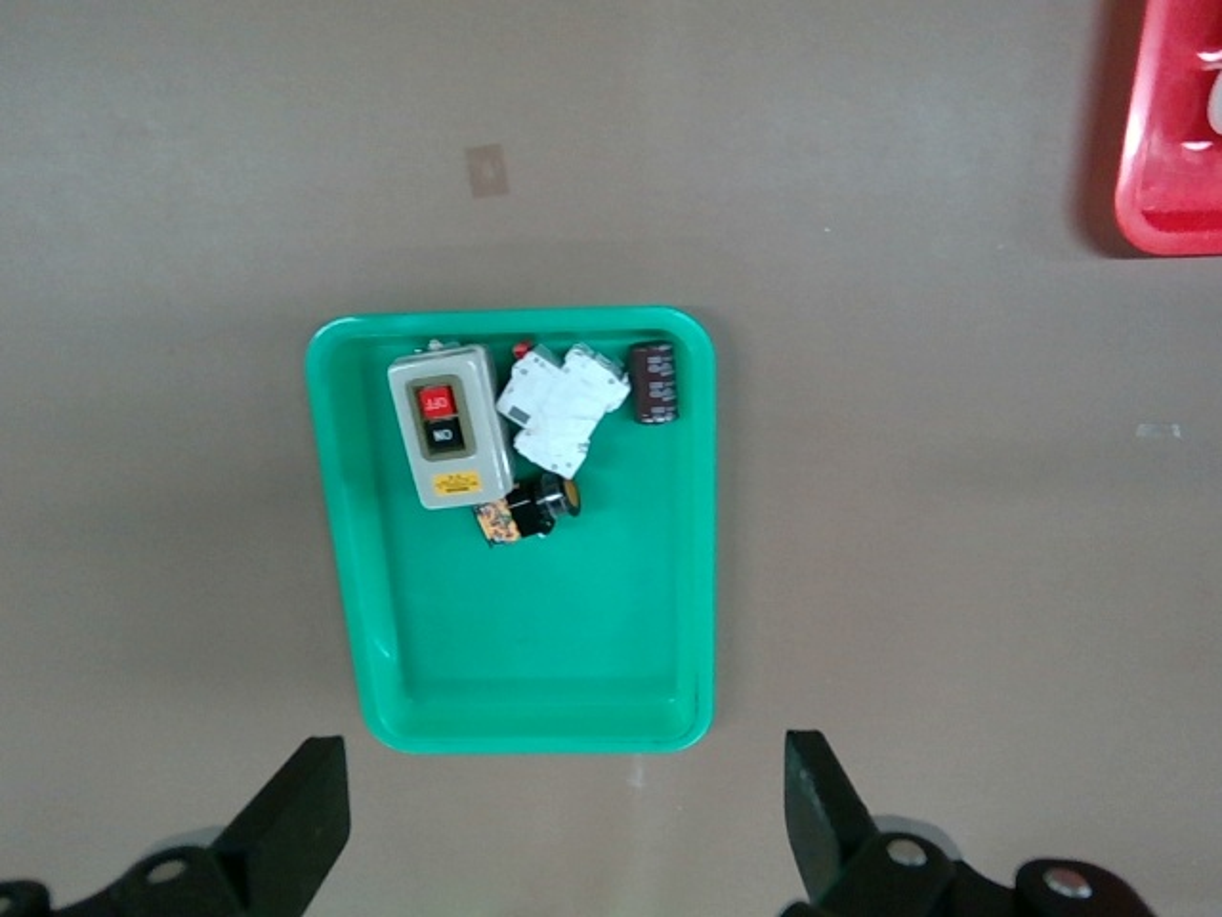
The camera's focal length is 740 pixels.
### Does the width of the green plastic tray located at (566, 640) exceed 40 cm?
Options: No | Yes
No

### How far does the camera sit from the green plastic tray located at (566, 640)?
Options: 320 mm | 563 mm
563 mm

